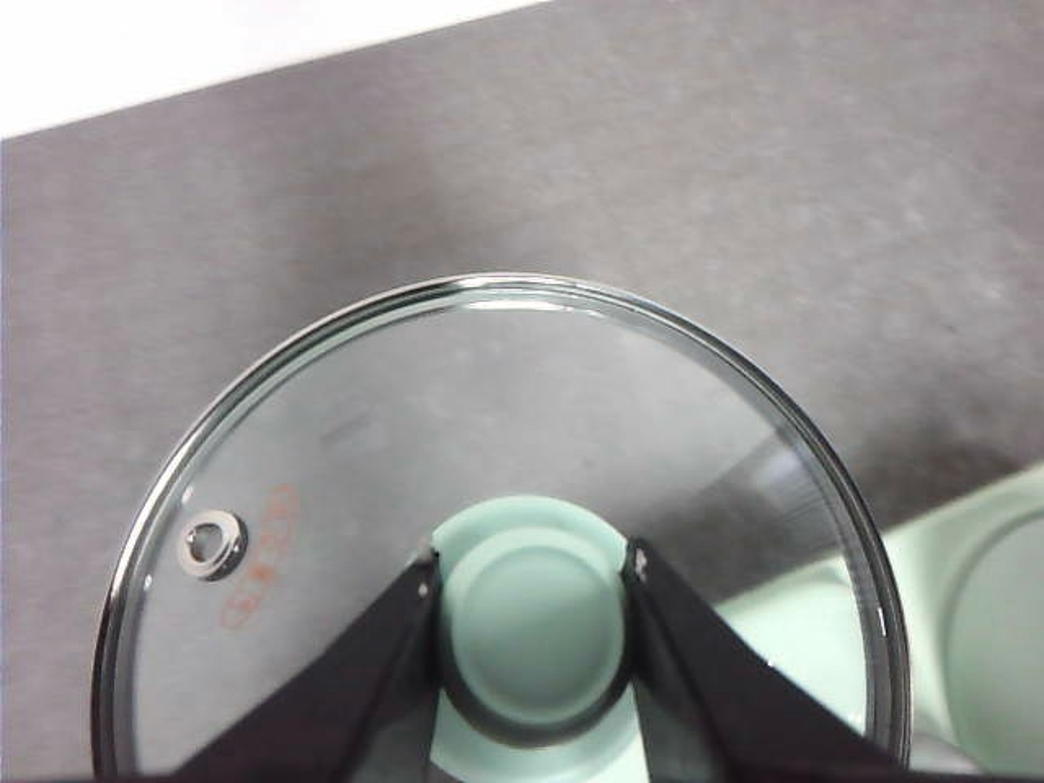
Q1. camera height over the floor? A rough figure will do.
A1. 14 in

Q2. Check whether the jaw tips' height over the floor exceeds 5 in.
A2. Yep

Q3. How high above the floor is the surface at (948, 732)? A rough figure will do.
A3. 2 in

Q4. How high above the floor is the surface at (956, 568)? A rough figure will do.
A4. 2 in

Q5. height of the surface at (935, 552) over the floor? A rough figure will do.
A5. 2 in

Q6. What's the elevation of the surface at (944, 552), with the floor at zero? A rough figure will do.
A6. 2 in

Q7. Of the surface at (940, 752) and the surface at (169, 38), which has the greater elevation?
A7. The surface at (940, 752)

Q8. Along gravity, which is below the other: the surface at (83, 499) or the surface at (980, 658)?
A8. The surface at (83, 499)

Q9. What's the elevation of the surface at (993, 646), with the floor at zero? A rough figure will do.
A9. 3 in

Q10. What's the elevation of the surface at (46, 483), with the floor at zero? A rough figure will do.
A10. 0 in

